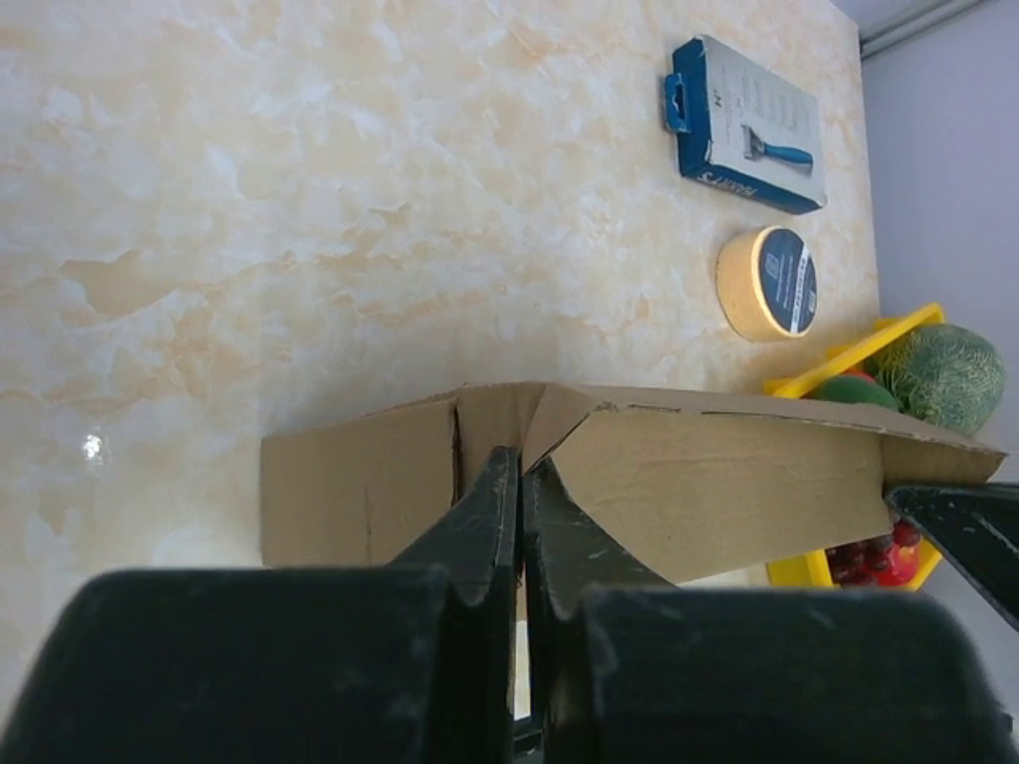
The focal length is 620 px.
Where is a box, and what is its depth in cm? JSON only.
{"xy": [744, 126], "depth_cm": 54.1}
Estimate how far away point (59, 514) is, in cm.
25.8
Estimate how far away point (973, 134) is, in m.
0.73
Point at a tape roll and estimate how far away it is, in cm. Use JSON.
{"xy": [766, 279], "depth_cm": 53.0}
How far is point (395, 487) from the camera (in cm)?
18.9
